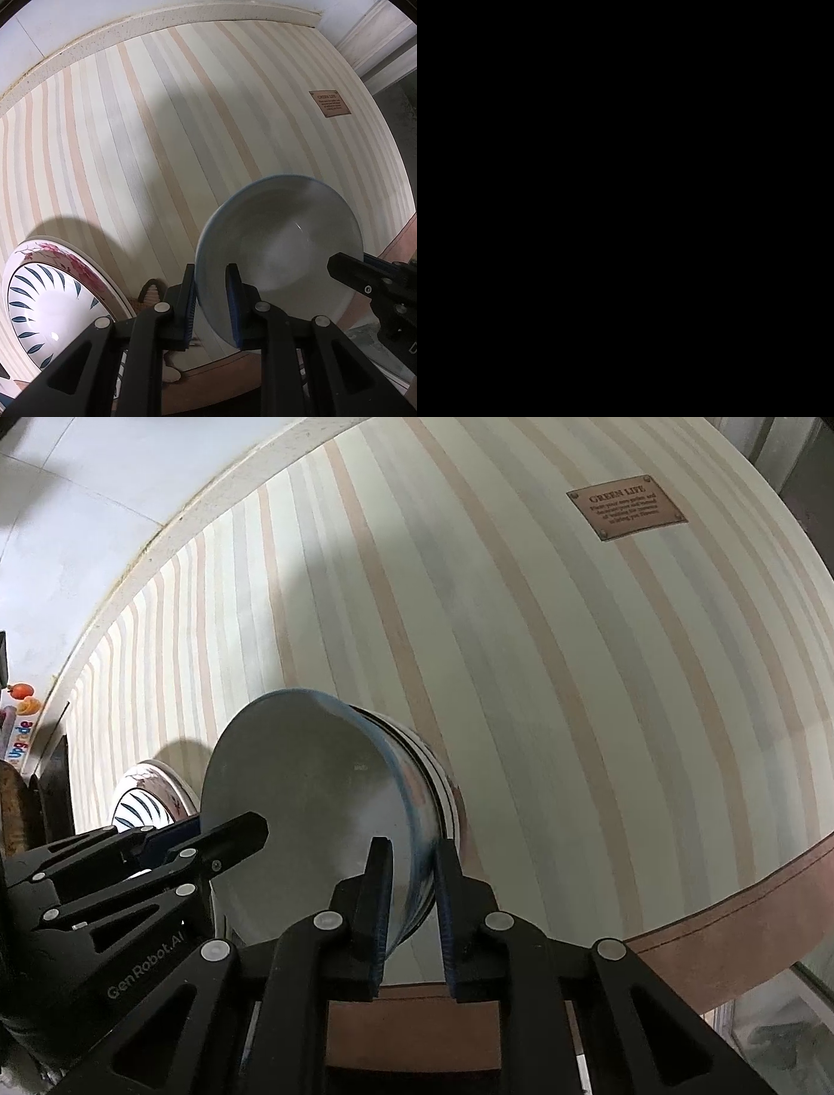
Prompt: Estimate how far from the lens the point at (344, 574) is.
Response: 24.2 cm.

Prompt: Is the brown label at (626, 508) more distant from the camera than 40 cm?
Response: No.

Prompt: Checking: how far is the bowl at (306, 821) from my camera right now?
Response: 17.5 cm.

Prompt: does the point at (585, 754) sit closer to the lens than the point at (205, 682) does
Response: Yes.

Prompt: How far away does the point at (485, 597) sit from the point where this was shot?
Response: 20.7 cm.

Prompt: distance the point at (585, 754) and the brown label at (626, 508)
Response: 17.0 cm.

Prompt: What is the depth separation between the point at (687, 709) and the point at (523, 546), the farther of the two?
Response: 3.5 cm.

Prompt: What is the distance between the camera and the point at (431, 643)?
Response: 21.7 cm.

